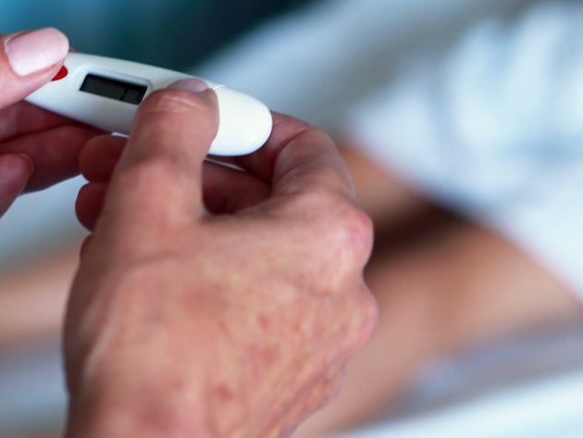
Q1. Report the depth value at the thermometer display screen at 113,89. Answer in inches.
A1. 16.2

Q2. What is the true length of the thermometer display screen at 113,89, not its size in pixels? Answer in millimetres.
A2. 17

